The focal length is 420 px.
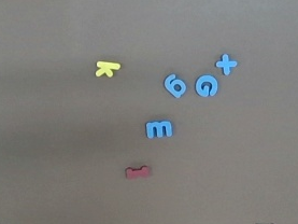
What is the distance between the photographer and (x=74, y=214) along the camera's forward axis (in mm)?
653

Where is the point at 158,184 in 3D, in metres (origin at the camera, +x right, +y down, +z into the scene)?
(0.015, 0.109, 0.639)

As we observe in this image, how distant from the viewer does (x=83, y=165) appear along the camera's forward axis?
2.083 feet

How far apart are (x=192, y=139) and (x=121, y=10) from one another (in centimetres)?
21.5

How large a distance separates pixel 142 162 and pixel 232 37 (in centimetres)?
22.6

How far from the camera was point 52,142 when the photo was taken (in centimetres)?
62.8

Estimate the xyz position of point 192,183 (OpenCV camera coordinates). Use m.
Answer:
(0.067, 0.107, 0.638)

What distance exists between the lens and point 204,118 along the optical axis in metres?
0.61

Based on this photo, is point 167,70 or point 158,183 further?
point 158,183

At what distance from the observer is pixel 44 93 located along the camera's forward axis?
61.1 centimetres

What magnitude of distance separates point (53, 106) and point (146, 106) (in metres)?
0.14

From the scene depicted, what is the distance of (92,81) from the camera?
0.60 metres

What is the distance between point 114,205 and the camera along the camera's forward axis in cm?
64.8

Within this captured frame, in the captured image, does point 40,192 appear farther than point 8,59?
Yes

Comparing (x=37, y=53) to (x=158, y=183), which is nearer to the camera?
(x=37, y=53)

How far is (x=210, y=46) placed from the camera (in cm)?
59.0

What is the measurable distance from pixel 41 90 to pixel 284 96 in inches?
13.97

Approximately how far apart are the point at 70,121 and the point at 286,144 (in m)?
0.32

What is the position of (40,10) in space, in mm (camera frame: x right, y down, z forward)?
(-154, -144, 583)

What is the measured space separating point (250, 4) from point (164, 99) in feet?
0.59

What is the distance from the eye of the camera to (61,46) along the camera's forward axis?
59.5 centimetres
